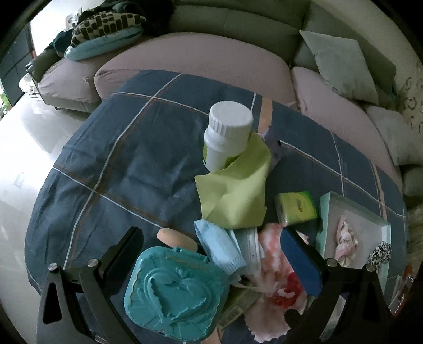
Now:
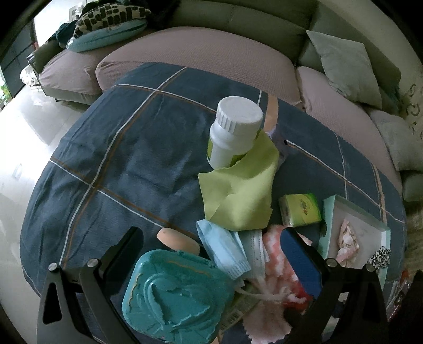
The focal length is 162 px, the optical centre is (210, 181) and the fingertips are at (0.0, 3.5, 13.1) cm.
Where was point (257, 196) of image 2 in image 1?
[251, 195]
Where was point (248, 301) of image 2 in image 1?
[248, 298]
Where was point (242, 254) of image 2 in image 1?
[237, 251]
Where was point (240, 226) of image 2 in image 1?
[235, 224]
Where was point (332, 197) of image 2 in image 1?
[327, 195]
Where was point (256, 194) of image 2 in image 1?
[250, 193]
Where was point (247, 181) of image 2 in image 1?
[241, 181]
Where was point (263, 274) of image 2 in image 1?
[259, 270]
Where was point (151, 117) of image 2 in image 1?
[150, 124]
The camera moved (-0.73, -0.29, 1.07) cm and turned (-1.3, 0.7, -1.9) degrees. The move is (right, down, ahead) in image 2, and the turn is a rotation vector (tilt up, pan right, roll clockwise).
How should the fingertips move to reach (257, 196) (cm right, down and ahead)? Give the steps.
In image 1: (251, 195)
Lens distortion: small
Corrected for the turn = (251, 195) rotated by (1.3, -0.7, 1.9) degrees = (248, 193)
Parallax in x = 248 - 257 = -9 px, too small to triangulate
Depth ≈ 17.7 cm
Right of the camera ≈ 5.3 cm
Down from the camera ≈ 1.6 cm
From the fingertips = (right, down, depth) - fingertips = (5.3, 1.6, 17.7) - (0.0, 3.5, 13.1) = (5.3, -1.9, 4.6) cm
Is that point where the fingertips would close? no
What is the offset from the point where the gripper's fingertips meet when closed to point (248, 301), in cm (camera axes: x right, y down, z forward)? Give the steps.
In image 1: (248, 298)
Lens distortion: too large to triangulate
Depth ≈ 12.9 cm
Right of the camera ≈ 3.8 cm
Down from the camera ≈ 12.2 cm
From the fingertips = (right, down, depth) - fingertips = (3.8, 12.2, 12.9) - (0.0, 3.5, 13.1) = (3.8, 8.7, -0.2) cm
Is that point where the fingertips would close? no
